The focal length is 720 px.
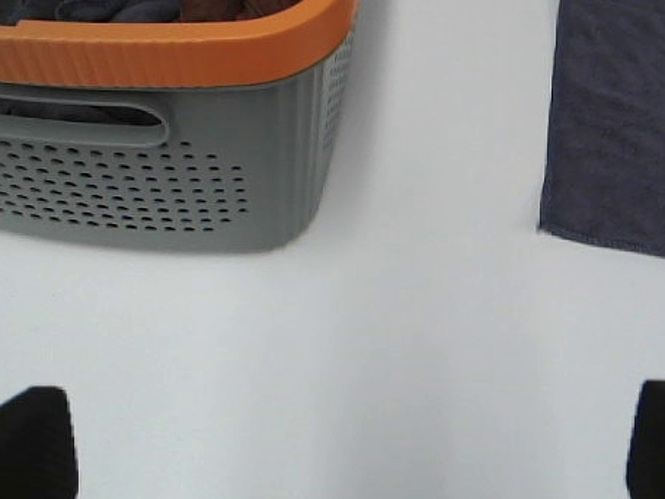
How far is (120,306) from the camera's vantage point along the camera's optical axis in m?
0.41

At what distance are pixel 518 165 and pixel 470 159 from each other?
0.104 feet

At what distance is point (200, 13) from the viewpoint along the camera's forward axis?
0.43 m

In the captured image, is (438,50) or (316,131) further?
(438,50)

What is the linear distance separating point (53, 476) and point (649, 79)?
0.50 m

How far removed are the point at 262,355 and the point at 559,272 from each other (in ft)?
0.61

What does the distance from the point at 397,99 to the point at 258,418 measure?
9.31 inches

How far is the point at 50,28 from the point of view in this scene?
0.25 m

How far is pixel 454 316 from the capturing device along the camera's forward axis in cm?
41.7

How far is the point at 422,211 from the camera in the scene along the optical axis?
450 millimetres

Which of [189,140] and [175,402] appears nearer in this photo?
[189,140]

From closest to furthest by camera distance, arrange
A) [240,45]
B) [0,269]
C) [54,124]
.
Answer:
[240,45] → [54,124] → [0,269]

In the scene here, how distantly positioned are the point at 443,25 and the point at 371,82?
78mm

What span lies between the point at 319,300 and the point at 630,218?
0.20 m

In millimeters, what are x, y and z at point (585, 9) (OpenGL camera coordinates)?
(191, 181, -538)

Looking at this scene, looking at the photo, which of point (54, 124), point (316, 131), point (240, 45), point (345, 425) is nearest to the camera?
point (240, 45)

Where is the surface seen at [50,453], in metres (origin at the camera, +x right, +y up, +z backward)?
(-0.043, -0.031, -0.111)

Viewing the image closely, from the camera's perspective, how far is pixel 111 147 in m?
0.32

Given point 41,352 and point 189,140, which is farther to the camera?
point 41,352

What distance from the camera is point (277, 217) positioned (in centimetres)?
39.3

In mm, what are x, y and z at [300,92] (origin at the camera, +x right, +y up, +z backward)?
(-13, 66, -299)

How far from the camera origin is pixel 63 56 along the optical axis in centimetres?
25.6

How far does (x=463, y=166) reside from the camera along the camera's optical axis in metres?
0.47
